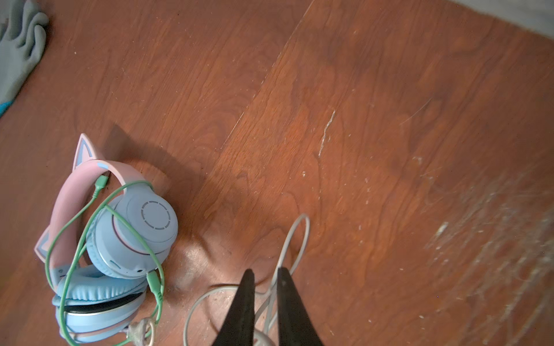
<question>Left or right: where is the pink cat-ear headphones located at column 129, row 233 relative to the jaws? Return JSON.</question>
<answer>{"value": "left"}</answer>
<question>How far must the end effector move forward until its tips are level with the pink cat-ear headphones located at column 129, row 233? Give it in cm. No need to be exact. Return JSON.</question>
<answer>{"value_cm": 8}</answer>
